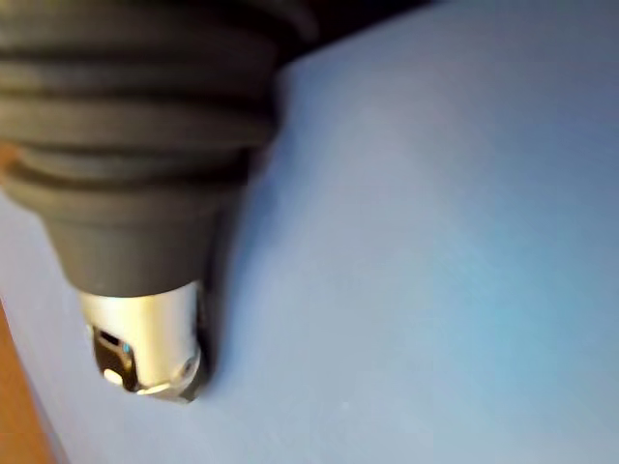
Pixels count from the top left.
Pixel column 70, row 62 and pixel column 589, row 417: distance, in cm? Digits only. 23.3
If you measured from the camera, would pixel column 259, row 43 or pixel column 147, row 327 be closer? pixel column 259, row 43
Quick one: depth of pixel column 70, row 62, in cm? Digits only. 8.9
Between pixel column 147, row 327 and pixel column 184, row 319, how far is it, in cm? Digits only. 2.6
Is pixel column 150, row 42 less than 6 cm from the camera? no
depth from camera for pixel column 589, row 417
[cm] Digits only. 11.7
